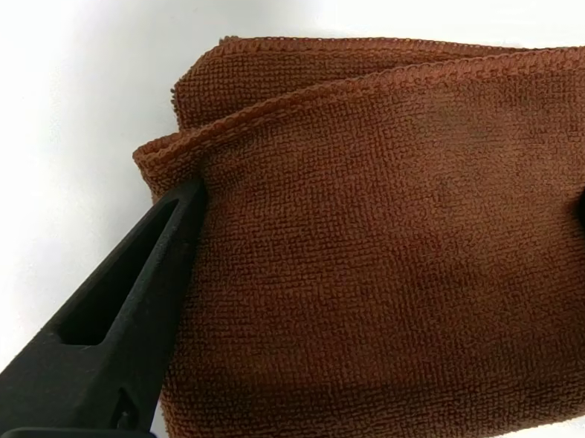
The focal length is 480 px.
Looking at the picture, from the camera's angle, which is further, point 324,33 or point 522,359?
point 324,33

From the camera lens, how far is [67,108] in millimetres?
151

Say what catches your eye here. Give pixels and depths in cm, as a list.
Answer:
- folded dark brown terry towel [390, 250]: 10.3 cm

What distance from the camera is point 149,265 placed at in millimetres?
90

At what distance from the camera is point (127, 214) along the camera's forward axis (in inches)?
5.92

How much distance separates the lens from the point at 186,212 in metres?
0.105

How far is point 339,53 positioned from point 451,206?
0.143 feet

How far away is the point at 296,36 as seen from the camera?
148 millimetres

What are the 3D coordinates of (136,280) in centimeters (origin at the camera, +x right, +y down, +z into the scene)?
(-2.7, 1.1, 8.8)

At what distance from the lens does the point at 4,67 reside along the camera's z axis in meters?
0.154

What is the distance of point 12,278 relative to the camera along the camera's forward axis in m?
0.153

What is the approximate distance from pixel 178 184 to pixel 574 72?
0.314 feet

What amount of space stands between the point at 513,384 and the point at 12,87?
0.522ft

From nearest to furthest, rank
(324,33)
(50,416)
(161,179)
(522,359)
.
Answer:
(50,416), (522,359), (161,179), (324,33)

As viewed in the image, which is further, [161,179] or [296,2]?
[296,2]

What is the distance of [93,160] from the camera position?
0.150 meters

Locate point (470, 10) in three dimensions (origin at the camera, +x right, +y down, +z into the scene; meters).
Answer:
(0.055, -0.065, 0.144)

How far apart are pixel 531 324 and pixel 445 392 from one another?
0.024 meters
